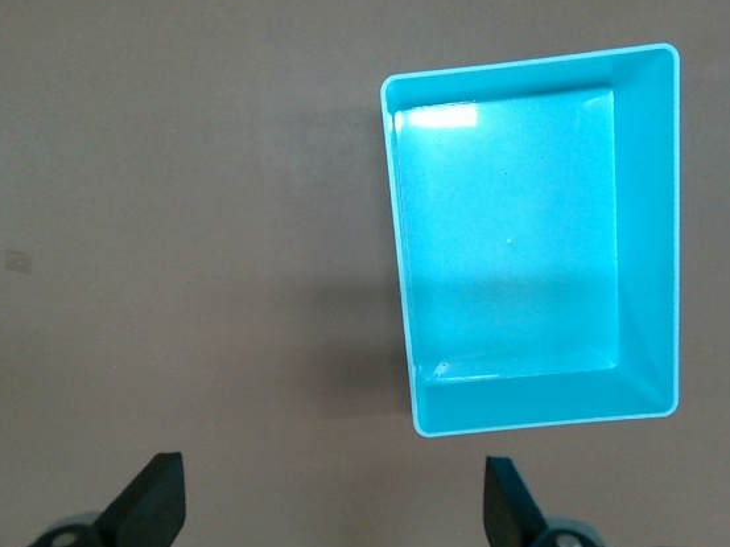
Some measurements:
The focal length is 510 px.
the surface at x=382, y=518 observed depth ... 58.7 cm
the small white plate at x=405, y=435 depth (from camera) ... not in frame
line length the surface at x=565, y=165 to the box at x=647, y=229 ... 10.3 cm
